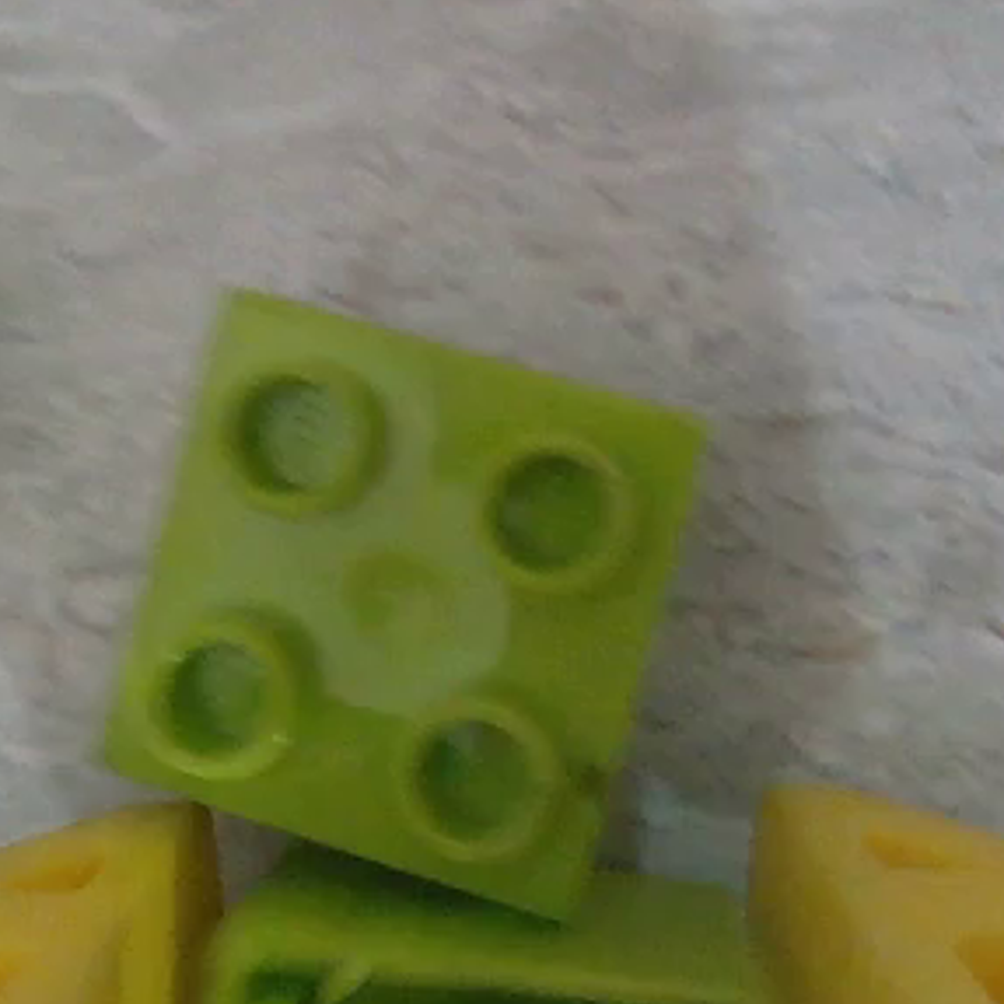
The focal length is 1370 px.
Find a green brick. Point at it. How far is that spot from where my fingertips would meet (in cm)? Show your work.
Where the fingertips would meet: at (488, 861), depth ≈ 9.3 cm
Green brick: at (418, 550), depth ≈ 8.3 cm
Ahead = object depth − fingertip depth = 8.3 − 9.3 = -1.0 cm
Right of the fingertips ≈ -0.4 cm
Down from the fingertips ≈ -2.3 cm
Total distance = √(ahead² + right² + down²) = √((-1.0)² + (-0.4)² + (-2.3)²) = 2.5 cm
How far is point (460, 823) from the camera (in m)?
0.08
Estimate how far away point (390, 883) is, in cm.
9.0
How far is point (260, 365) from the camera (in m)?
0.08
